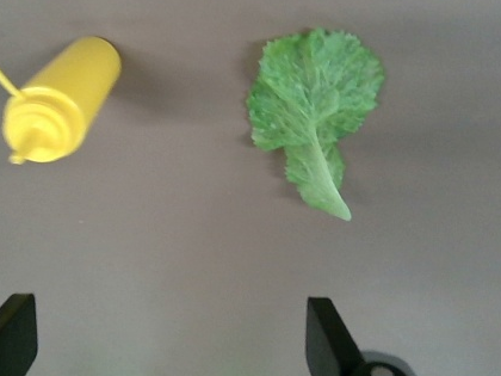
**Question:** If a cursor moved straight across the picture from right to left, would it pass the yellow squeeze bottle at pixel 50,113 before the lettuce leaf?
**Answer:** No.

**Question:** If I tell someone to run a cable straight from the camera to one object, which needs less cable, the lettuce leaf or the yellow squeeze bottle at pixel 50,113?
**Answer:** The yellow squeeze bottle.

**Question:** If the lettuce leaf slid straight toward the gripper, which way would it move across this image, right or left?
**Answer:** Left.

**Question:** Turning the camera which way, right or left, would fail to move the yellow squeeze bottle at pixel 50,113 toward the centre of the frame?
**Answer:** Right.

